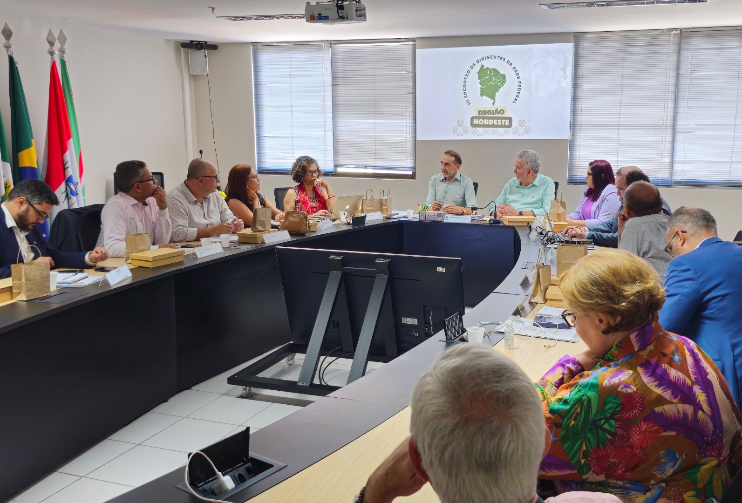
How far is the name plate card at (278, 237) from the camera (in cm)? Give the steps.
Opposite edges: (263, 239), (289, 234)
Real size ≈ 18.1 cm
Apparent size = √((289 - 263)² + (239 - 234)²) = 26 px
Focal length ≈ 620 px
Distance = focal length · real size / apparent size = 620 · 18.1 / 26 = 431.6 cm
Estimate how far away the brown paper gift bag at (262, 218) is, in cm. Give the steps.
Opposite edges: (259, 205), (259, 231)
Real size ≈ 18.2 cm
Apparent size = 231 - 205 = 26 px
Distance = focal length · real size / apparent size = 620 · 18.2 / 26 = 434.0 cm
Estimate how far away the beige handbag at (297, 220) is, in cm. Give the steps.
Opposite edges: (281, 223), (309, 223)
Real size ≈ 20.5 cm
Apparent size = 309 - 281 = 28 px
Distance = focal length · real size / apparent size = 620 · 20.5 / 28 = 453.9 cm
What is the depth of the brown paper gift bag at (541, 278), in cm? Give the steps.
Opposite edges: (545, 248), (536, 303)
Real size ≈ 25.4 cm
Apparent size = √((545 - 536)² + (303 - 248)²) = 56 px
Distance = focal length · real size / apparent size = 620 · 25.4 / 56 = 281.2 cm
